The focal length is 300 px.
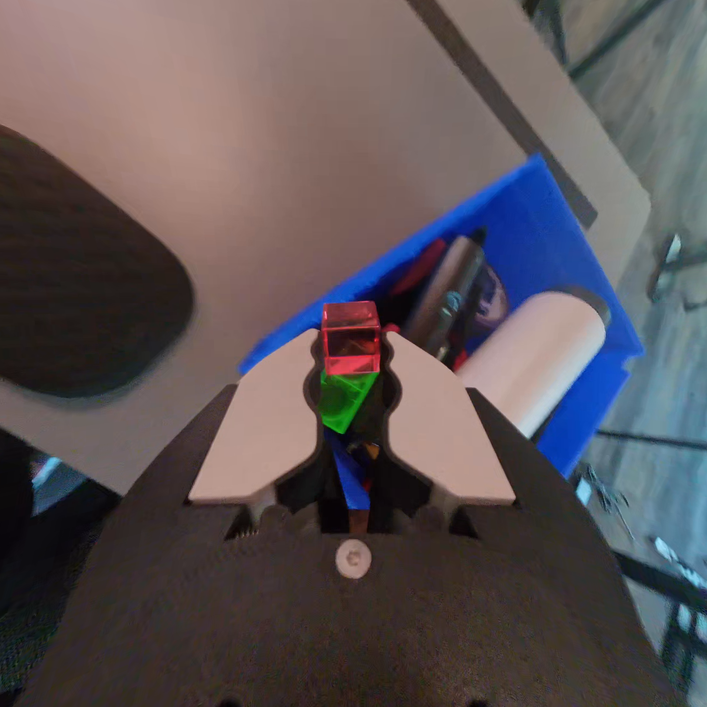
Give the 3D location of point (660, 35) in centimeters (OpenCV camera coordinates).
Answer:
(228.2, -236.2, 220.5)

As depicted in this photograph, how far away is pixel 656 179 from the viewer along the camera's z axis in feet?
6.51

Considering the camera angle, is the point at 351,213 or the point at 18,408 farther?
the point at 351,213

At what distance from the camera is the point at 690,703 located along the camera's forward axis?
157.0 centimetres

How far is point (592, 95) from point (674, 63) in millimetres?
1250

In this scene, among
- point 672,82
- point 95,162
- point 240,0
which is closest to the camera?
point 95,162

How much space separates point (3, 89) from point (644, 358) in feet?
8.12

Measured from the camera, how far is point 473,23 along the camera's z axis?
390 millimetres

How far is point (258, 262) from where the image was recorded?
258mm

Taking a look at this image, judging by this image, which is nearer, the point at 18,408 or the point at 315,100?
the point at 18,408

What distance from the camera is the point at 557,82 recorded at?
448mm

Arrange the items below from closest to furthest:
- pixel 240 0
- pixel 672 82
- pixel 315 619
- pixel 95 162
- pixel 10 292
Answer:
pixel 315 619, pixel 10 292, pixel 95 162, pixel 240 0, pixel 672 82

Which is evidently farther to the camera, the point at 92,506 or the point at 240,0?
the point at 92,506

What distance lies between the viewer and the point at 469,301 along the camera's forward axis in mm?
253

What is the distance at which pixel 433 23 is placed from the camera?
1.192 ft

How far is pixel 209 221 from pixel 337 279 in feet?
0.38

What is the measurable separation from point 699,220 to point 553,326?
10.419 ft

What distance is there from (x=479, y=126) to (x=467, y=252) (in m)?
0.26

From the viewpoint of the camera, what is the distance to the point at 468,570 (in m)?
0.05

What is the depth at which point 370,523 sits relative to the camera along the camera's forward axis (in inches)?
6.98

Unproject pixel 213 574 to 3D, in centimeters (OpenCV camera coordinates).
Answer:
(-2.2, 3.5, 4.8)

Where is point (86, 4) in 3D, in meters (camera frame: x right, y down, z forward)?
(-0.203, -0.267, 0.227)

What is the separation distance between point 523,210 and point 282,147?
232 mm
